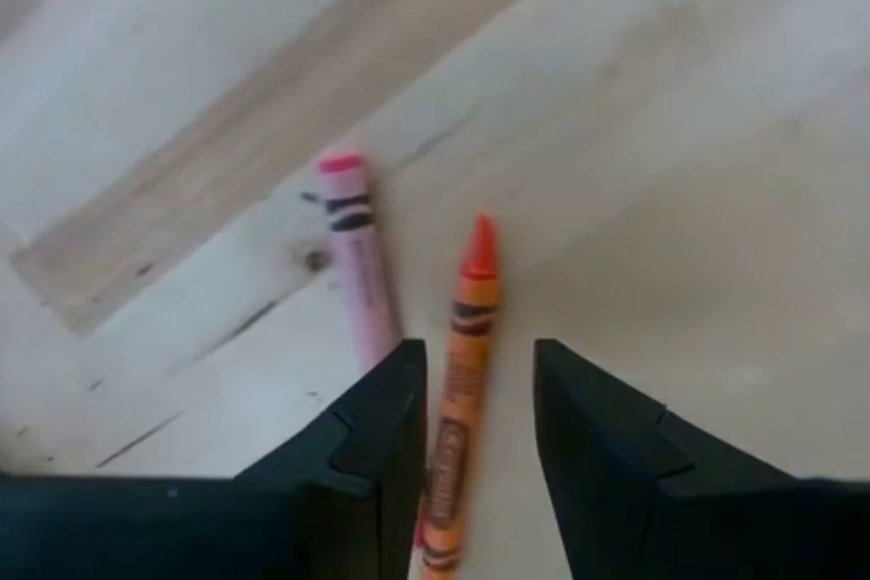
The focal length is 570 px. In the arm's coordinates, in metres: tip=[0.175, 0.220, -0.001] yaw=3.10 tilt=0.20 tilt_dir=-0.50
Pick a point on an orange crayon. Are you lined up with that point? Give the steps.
Orange crayon: pixel (465, 371)
Going straight down, the gripper lands at: (488, 355)
Error right in the image ≈ -0.005 m
Error up in the image ≈ -0.003 m
Image right, in the arm's axes = (cos(yaw), sin(yaw)) = (cos(3.10), sin(3.10)) = (-0.999, 0.042)
Image up, in the arm's axes = (-sin(yaw), cos(yaw)) = (-0.042, -0.999)
Move = error right × image right + error up × image up = -0.005 × (-0.999, 0.042) + (-0.003) × (-0.042, -0.999) = (0.005, 0.003) m
New position = tip + move = (0.175, 0.220) + (0.005, 0.003) = (0.180, 0.223) m
Length of the move = √(0.005² + 0.003²) = 0.006 m
Lined up (within 0.02 m)? 0.006 < 0.02, so yes
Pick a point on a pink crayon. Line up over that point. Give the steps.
Pink crayon: pixel (357, 250)
Going straight down, the gripper lands at: (488, 355)
Error right in the image ≈ -0.028 m
Error up in the image ≈ 0.021 m
Image right, in the arm's axes = (cos(yaw), sin(yaw)) = (cos(3.10), sin(3.10)) = (-0.999, 0.042)
Image up, in the arm's axes = (-sin(yaw), cos(yaw)) = (-0.042, -0.999)
Move = error right × image right + error up × image up = -0.028 × (-0.999, 0.042) + 0.021 × (-0.042, -0.999) = (0.027, -0.022) m
New position = tip + move = (0.175, 0.220) + (0.027, -0.022) = (0.202, 0.198) m
Length of the move = √(0.027² + (-0.022)²) = 0.035 m
Lined up before moving (within 0.02 m)? 0.035 ≥ 0.02, so no
